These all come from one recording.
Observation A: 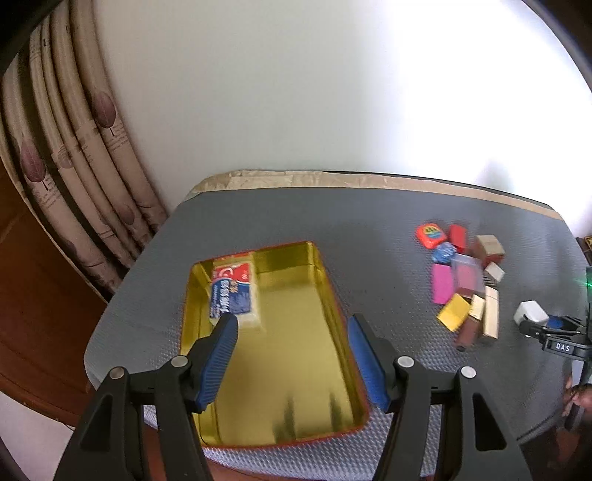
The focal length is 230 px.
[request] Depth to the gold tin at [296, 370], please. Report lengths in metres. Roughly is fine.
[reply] That's 0.25m.
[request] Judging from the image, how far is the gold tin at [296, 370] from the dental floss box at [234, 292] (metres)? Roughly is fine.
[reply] My estimate is 0.13m.
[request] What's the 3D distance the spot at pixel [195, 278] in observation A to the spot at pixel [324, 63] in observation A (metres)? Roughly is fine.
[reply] Looks like 0.47m.
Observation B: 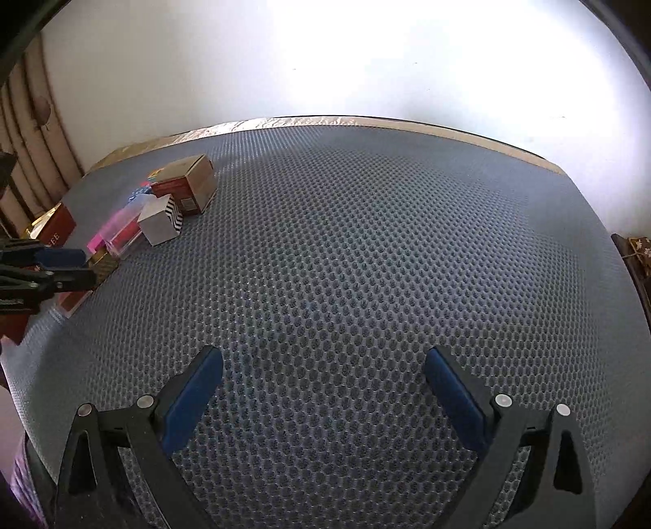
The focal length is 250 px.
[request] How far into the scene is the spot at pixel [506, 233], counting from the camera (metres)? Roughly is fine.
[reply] 0.19m.
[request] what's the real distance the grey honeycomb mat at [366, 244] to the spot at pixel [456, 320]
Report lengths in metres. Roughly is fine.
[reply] About 0.09m apart.
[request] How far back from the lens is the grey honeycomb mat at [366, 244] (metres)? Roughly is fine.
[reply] I'd say 0.19m.
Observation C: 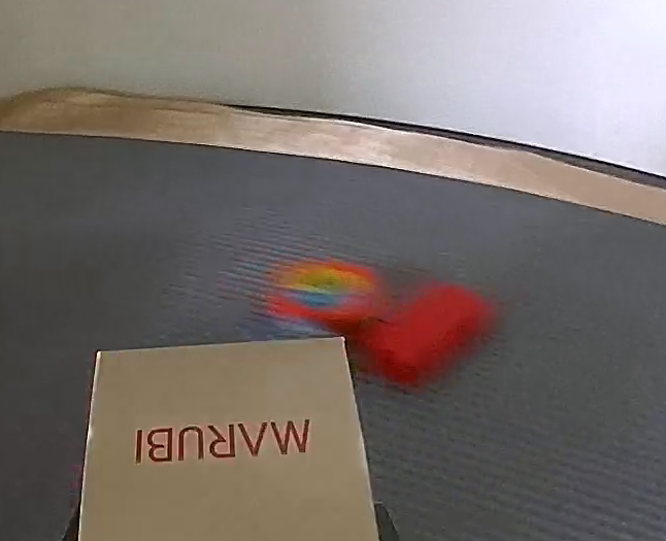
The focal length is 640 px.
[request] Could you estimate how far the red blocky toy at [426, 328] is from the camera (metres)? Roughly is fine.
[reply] Depth: 0.32m.
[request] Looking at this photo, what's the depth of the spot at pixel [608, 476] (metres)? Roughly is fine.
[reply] That's 0.26m.
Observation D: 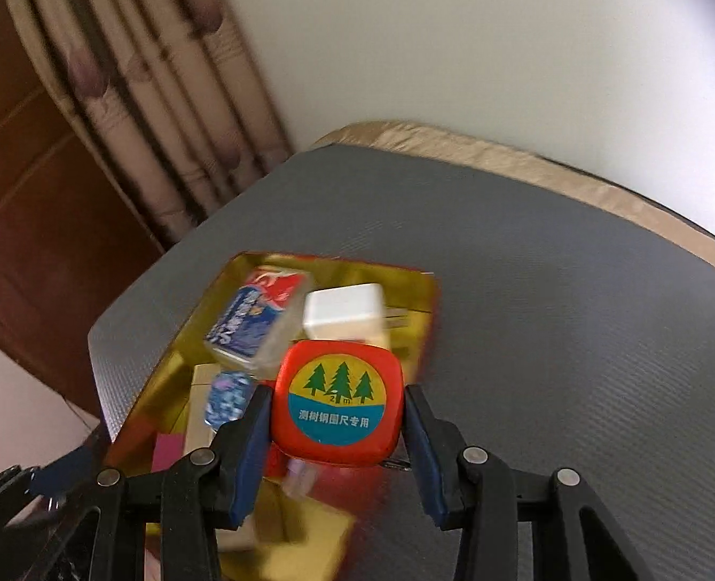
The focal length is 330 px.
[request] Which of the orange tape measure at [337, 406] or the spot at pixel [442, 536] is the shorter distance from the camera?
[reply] The orange tape measure at [337, 406], by the look of it.
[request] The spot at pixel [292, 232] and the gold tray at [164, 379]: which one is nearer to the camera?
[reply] The nearer one is the gold tray at [164, 379].
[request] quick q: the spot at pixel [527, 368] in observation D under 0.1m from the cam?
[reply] No.
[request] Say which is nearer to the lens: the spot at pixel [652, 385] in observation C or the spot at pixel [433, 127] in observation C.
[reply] Closer: the spot at pixel [652, 385] in observation C
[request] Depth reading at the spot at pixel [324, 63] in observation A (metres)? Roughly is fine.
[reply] Maybe 0.34m.
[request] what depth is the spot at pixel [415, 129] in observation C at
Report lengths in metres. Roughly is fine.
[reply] Approximately 0.56m.
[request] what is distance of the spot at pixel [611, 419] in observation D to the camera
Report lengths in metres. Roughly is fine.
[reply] 0.17m or so.
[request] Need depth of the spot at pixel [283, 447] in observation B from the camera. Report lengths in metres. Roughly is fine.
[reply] Somewhere near 0.11m.
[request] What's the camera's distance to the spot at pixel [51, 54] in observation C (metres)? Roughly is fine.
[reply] About 0.68m.
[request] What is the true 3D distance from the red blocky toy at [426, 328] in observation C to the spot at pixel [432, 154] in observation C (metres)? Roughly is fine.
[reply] Around 0.22m.
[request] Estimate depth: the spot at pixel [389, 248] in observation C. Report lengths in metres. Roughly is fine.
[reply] The depth is 0.41m.
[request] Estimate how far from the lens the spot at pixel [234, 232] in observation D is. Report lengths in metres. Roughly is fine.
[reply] The camera is 0.43m from the spot at pixel [234, 232] in observation D.
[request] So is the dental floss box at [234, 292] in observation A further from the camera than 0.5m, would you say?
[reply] No.
